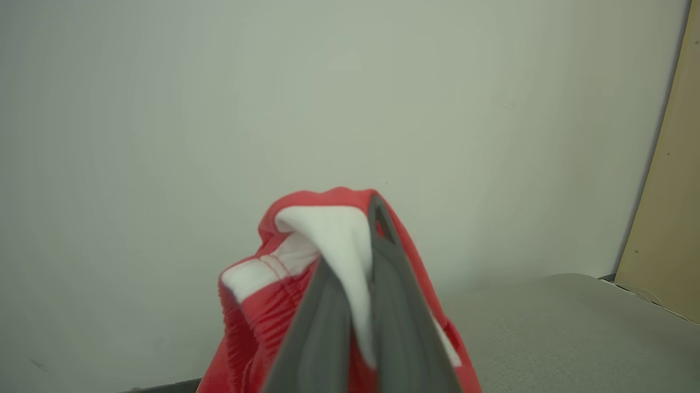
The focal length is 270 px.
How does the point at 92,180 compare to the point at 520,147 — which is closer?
the point at 92,180

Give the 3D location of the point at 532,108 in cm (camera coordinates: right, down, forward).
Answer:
(53.3, -32.1, 78.3)

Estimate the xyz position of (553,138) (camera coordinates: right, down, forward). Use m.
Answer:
(0.639, -0.248, 0.839)

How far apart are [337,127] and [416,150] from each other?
9.00 inches

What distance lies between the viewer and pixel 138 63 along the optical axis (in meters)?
0.540

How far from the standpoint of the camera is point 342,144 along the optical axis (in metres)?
0.694

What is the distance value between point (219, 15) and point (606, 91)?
1.132 m

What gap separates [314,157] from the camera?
0.687 metres

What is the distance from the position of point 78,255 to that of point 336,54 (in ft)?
2.529

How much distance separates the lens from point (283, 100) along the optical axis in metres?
0.626

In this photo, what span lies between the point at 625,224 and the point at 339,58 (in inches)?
51.03

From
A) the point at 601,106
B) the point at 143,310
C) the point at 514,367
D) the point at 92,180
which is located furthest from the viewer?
the point at 601,106

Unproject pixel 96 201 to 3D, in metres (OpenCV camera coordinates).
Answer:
(-0.578, -0.037, 0.594)

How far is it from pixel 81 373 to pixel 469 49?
135.7 cm

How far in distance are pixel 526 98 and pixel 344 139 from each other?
0.549m

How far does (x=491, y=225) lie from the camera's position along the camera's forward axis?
88.7 centimetres

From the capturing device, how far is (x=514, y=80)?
0.739 m

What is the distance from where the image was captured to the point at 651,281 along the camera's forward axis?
88.9 centimetres

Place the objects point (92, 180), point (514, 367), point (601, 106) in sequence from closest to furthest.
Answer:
point (514, 367)
point (92, 180)
point (601, 106)

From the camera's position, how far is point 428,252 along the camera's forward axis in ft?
2.829

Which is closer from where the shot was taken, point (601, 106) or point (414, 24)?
point (414, 24)

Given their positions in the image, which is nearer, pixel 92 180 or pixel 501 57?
pixel 92 180

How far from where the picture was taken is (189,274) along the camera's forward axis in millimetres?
702
